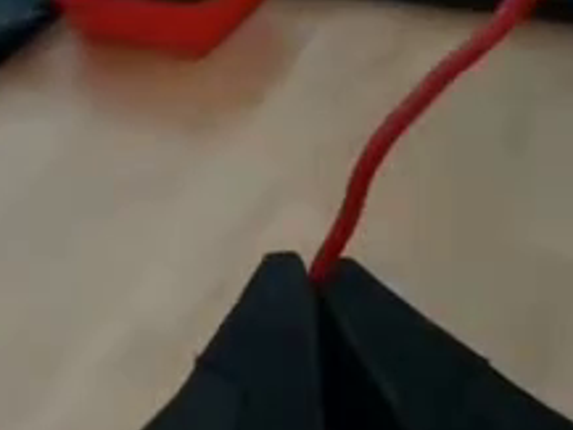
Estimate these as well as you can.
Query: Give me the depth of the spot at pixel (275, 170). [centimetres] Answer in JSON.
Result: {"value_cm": 41.5}
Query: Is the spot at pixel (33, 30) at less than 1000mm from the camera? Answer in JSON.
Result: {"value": true}
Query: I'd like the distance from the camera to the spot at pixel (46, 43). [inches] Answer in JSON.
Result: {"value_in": 20.6}
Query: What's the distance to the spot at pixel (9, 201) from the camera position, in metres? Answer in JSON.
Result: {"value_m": 0.406}
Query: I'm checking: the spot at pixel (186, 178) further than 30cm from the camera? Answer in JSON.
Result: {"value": true}
